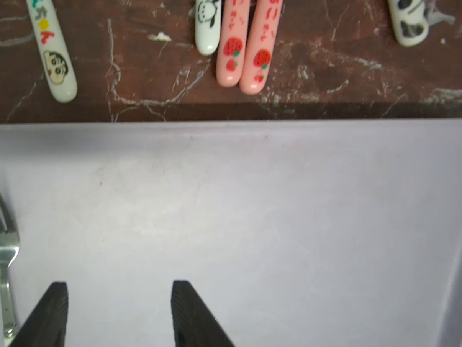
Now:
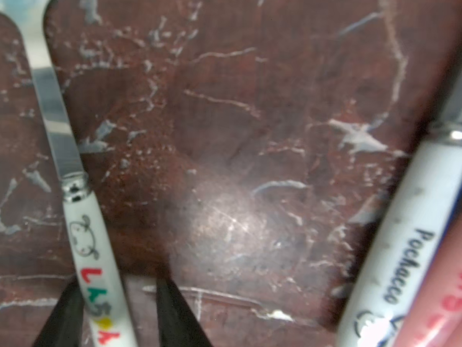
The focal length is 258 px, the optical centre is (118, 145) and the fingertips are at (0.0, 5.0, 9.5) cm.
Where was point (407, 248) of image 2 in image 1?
out of view
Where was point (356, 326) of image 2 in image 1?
[199, 17]
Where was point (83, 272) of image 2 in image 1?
out of view
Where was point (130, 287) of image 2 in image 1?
[65, 22]
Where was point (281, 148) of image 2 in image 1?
out of view
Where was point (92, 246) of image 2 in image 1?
out of view
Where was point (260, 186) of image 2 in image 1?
out of view
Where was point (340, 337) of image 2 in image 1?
[195, 34]
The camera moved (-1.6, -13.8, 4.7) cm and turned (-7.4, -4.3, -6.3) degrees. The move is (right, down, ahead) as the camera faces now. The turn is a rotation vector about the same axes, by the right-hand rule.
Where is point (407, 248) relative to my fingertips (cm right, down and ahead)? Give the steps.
In image 1: out of view, so can't triangulate
Depth by eye ≈ 7.7 cm
Right of the camera ≈ 8.6 cm
Down from the camera ≈ 2.9 cm
From the fingertips = (right, down, depth) - fingertips = (8.6, 2.9, 7.7) - (0.0, 5.0, 9.5) = (8.6, -2.1, -1.8) cm
If I closed now, would that point be between the fingertips? no
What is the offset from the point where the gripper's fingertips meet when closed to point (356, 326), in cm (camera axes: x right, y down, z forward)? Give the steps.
In image 1: (199, 17)
Lens distortion: small
Corrected for the turn = (199, 17) rotated by (7.4, 4.3, 6.3) degrees = (245, -20)
Disparity in y = -20 - 326 = -346 px
Pixels from centre = -20 - 145 = -165 px
Depth = (focal length × move down - pixels from centre × move ahead) / disparity = (258 × (-13.8) - (-165) × 4.7) / (-346) = (-3560.4 - (-775.5)) / (-346) = -2784.9 / (-346) = 8.0 cm
Right of the camera ≈ 7.4 cm
Down from the camera ≈ 5.3 cm
From the fingertips = (right, down, depth) - fingertips = (7.4, 5.3, 8.0) - (0.0, 5.0, 9.5) = (7.4, 0.3, -1.5) cm
If I closed now, would that point be between the fingertips? no
